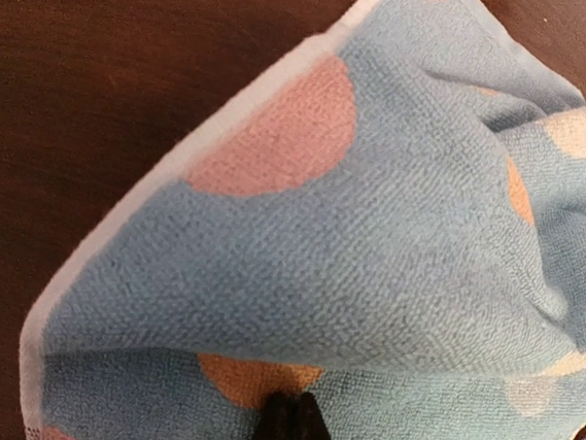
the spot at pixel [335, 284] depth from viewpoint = 8.1 cm
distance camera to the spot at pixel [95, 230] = 8.3 cm
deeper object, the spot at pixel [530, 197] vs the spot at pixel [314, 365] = the spot at pixel [530, 197]
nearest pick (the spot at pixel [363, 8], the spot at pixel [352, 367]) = the spot at pixel [352, 367]
